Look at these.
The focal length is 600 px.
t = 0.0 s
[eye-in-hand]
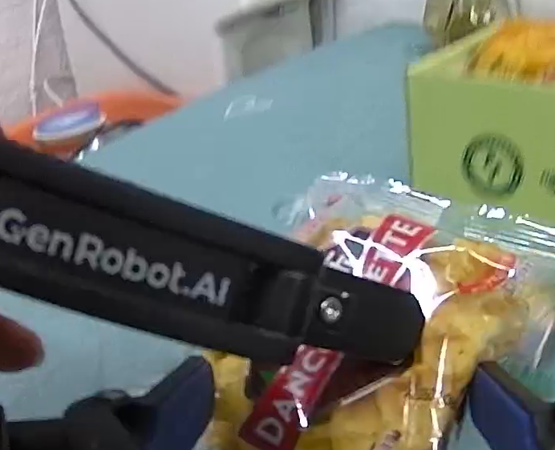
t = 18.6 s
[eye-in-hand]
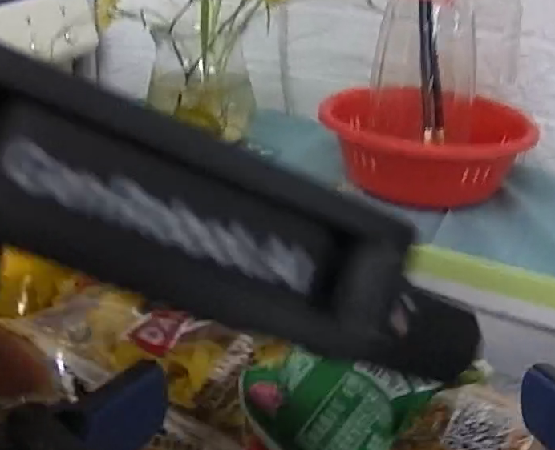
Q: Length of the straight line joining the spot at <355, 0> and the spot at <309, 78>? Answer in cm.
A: A straight line from the spot at <355, 0> to the spot at <309, 78> would be 10.6 cm long.
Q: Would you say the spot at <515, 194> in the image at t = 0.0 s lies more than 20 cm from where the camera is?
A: yep
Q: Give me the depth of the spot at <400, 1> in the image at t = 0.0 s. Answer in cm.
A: The range from the camera to the spot at <400, 1> in the image at t = 0.0 s is 84.6 cm.
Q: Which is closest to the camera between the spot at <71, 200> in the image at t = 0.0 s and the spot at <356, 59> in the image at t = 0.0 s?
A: Between the spot at <71, 200> in the image at t = 0.0 s and the spot at <356, 59> in the image at t = 0.0 s, the one more in the foreground is the spot at <71, 200> in the image at t = 0.0 s.
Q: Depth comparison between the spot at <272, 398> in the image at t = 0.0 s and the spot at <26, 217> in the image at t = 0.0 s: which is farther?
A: Of the two, the spot at <272, 398> in the image at t = 0.0 s and the spot at <26, 217> in the image at t = 0.0 s, the farther is the spot at <272, 398> in the image at t = 0.0 s.
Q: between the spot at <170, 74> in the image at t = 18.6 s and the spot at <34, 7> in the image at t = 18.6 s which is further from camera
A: Comparing the spot at <34, 7> in the image at t = 18.6 s and the spot at <170, 74> in the image at t = 18.6 s, the more distant object is the spot at <34, 7> in the image at t = 18.6 s.
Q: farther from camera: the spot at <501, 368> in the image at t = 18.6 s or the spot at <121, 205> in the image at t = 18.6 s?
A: Of the spot at <501, 368> in the image at t = 18.6 s and the spot at <121, 205> in the image at t = 18.6 s, the one farther from the camera is the spot at <501, 368> in the image at t = 18.6 s.
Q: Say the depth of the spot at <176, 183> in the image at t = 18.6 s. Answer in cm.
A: Along the camera's viewing axis, the spot at <176, 183> in the image at t = 18.6 s is 6.5 cm out.
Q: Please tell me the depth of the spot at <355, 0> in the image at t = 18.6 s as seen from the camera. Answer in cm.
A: Along the camera's viewing axis, the spot at <355, 0> in the image at t = 18.6 s is 58.7 cm out.
